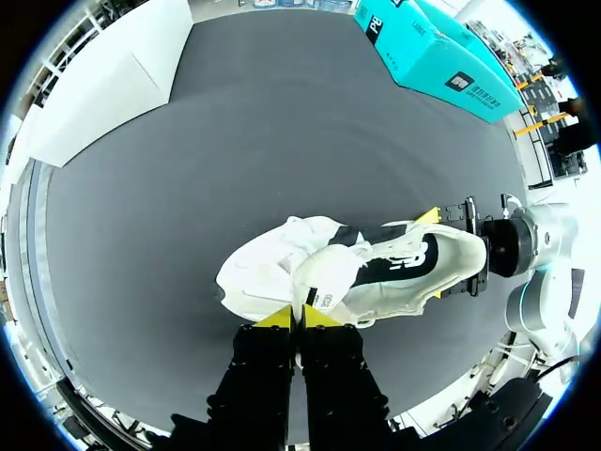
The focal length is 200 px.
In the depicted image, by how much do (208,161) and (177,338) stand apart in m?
0.25

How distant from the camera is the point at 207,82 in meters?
0.23

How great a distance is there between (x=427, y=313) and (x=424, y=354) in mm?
93

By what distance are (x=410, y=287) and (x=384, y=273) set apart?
3.8 cm

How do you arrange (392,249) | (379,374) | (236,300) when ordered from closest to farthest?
(392,249) < (236,300) < (379,374)

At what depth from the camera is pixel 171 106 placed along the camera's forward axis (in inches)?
8.62

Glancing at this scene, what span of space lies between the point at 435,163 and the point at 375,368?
0.35m

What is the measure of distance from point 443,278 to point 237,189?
0.27m

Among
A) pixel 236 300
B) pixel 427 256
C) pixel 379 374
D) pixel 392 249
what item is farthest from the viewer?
pixel 379 374

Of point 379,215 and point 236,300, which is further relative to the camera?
point 379,215

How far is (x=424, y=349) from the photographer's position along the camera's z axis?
256mm

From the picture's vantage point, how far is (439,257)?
211 millimetres

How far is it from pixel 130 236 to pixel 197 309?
0.15 metres

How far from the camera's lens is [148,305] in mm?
211

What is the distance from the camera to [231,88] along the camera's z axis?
23.0cm

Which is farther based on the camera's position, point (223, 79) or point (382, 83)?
point (382, 83)

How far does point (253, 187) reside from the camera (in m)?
0.23

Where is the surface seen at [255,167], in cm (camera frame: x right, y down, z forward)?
(-5.3, -7.7, 23.3)

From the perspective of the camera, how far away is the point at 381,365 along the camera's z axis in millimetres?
245

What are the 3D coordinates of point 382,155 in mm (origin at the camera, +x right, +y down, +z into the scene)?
(120, -107, 252)

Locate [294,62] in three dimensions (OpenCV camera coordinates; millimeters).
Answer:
(-7, -279, 242)

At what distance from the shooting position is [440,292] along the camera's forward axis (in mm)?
197
